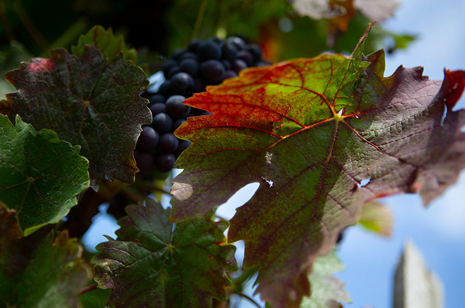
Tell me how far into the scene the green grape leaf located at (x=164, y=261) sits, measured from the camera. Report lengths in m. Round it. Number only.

0.31

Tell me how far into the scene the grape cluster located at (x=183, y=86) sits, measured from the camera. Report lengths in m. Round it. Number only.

0.35

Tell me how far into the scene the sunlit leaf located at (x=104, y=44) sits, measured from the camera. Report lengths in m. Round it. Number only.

0.36

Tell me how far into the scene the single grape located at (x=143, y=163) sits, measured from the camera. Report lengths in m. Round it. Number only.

0.33

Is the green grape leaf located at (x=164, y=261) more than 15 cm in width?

No.

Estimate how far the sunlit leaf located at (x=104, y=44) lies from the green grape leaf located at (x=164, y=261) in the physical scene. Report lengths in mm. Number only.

153

